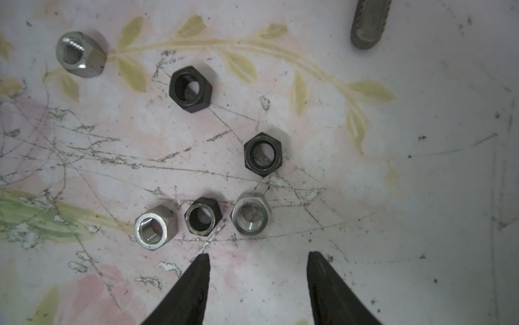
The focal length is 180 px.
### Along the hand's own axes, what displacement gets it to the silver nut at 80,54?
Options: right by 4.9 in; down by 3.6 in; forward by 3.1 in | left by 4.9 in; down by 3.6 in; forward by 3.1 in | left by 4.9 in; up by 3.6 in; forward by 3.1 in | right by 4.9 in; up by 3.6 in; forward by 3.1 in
left by 4.9 in; up by 3.6 in; forward by 3.1 in

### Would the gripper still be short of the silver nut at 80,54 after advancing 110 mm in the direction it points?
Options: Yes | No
No

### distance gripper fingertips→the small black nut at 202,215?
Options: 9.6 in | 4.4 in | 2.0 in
2.0 in

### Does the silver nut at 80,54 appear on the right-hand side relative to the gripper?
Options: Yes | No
No

